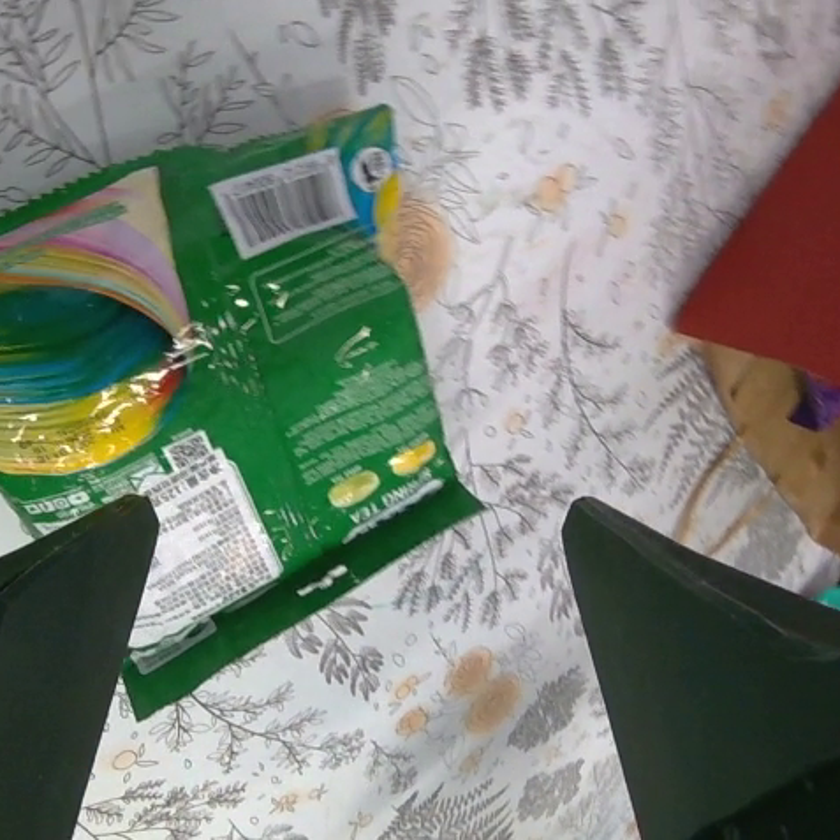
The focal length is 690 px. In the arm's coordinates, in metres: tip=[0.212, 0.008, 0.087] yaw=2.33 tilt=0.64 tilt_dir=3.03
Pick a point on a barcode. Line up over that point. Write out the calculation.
Barcode: at (277, 205)
Going straight down, the gripper lands at: (263, 417)
Offset right in the picture ≈ 0.011 m
Offset up in the picture ≈ 0.055 m
Picture right, in the arm's axes = (cos(yaw), sin(yaw)) = (cos(2.33), sin(2.33)) = (-0.688, 0.725)
Picture up, in the arm's axes = (-sin(yaw), cos(yaw)) = (-0.725, -0.688)
Move = offset right × picture right + offset up × picture up = 0.011 × (-0.688, 0.725) + 0.055 × (-0.725, -0.688) = (-0.047, -0.030) m
New position = tip + move = (0.212, 0.008) + (-0.047, -0.030) = (0.165, -0.022) m
Distance to move = √((-0.047)² + (-0.030)²) = 0.056 m
Lined up already (within 0.02 m)? 0.056 ≥ 0.02, so no
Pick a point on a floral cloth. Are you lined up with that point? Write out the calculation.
Floral cloth: at (590, 140)
Going straight down, the gripper lands at: (263, 417)
Offset right in the picture ≈ 0.146 m
Offset up in the picture ≈ 0.063 m
Picture right, in the arm's axes = (cos(yaw), sin(yaw)) = (cos(2.33), sin(2.33)) = (-0.688, 0.725)
Picture up, in the arm's axes = (-sin(yaw), cos(yaw)) = (-0.725, -0.688)
Move = offset right × picture right + offset up × picture up = 0.146 × (-0.688, 0.725) + 0.063 × (-0.725, -0.688) = (-0.146, 0.063) m
New position = tip + move = (0.212, 0.008) + (-0.146, 0.063) = (0.066, 0.071) m
Distance to move = √((-0.146)² + 0.063²) = 0.159 m
Lined up (within 0.02 m)? 0.159 ≥ 0.02, so no
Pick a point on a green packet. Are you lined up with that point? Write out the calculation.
Green packet: at (184, 330)
Going straight down, the gripper lands at: (263, 417)
Offset right in the picture ≈ -0.020 m
Offset up in the picture ≈ 0.030 m
Picture right, in the arm's axes = (cos(yaw), sin(yaw)) = (cos(2.33), sin(2.33)) = (-0.688, 0.725)
Picture up, in the arm's axes = (-sin(yaw), cos(yaw)) = (-0.725, -0.688)
Move = offset right × picture right + offset up × picture up = -0.020 × (-0.688, 0.725) + 0.030 × (-0.725, -0.688) = (-0.008, -0.035) m
New position = tip + move = (0.212, 0.008) + (-0.008, -0.035) = (0.204, -0.027) m
Distance to move = √((-0.008)² + (-0.035)²) = 0.036 m
Lined up (within 0.02 m)? 0.036 ≥ 0.02, so no
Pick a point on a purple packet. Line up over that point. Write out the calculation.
Purple packet: at (825, 400)
Going straight down, the gripper lands at: (263, 417)
Offset right in the picture ≈ 0.345 m
Offset up in the picture ≈ -0.082 m, ignoring height (the point only appears above the landing spot because of the viewpoint)
Picture right, in the arm's axes = (cos(yaw), sin(yaw)) = (cos(2.33), sin(2.33)) = (-0.688, 0.725)
Picture up, in the arm's axes = (-sin(yaw), cos(yaw)) = (-0.725, -0.688)
Move = offset right × picture right + offset up × picture up = 0.345 × (-0.688, 0.725) + (-0.082) × (-0.725, -0.688) = (-0.178, 0.307) m
New position = tip + move = (0.212, 0.008) + (-0.178, 0.307) = (0.034, 0.315) m
Distance to move = √((-0.178)² + 0.307²) = 0.355 m
Lined up already (within 0.02 m)? 0.355 ≥ 0.02, so no
